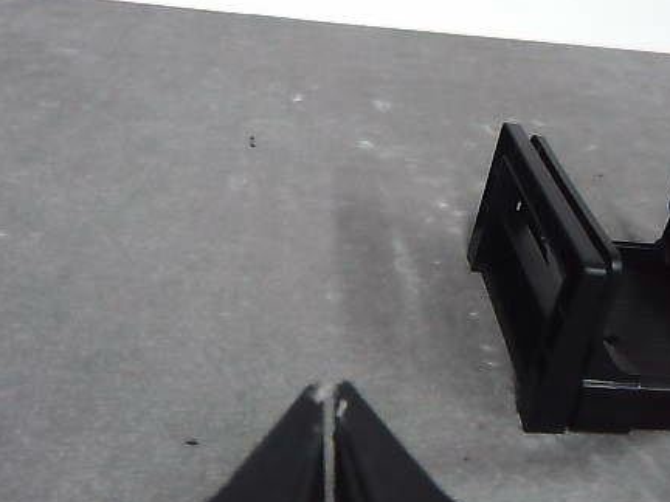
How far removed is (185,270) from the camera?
340mm

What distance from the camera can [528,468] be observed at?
26.4cm

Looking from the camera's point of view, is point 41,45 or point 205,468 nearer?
point 205,468

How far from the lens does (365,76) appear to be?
0.586 meters

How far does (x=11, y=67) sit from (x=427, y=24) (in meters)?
0.383

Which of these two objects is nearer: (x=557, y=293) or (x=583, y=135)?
(x=557, y=293)

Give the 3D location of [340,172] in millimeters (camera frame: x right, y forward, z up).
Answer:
(3, 441, 49)

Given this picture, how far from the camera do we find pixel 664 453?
0.911 feet

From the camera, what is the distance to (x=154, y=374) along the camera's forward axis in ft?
0.926

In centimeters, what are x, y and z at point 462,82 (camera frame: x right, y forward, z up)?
(10.9, 59.6, 14.3)

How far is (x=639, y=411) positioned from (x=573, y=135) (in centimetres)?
29.7

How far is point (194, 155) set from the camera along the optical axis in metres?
0.439

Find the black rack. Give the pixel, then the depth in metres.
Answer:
(599,306), 0.244 metres

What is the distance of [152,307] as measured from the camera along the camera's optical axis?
0.316 meters

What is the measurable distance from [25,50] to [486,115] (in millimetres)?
365

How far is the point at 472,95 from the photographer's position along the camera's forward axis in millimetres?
577

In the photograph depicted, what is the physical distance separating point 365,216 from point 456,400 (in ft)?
0.468

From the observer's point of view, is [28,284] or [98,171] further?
[98,171]
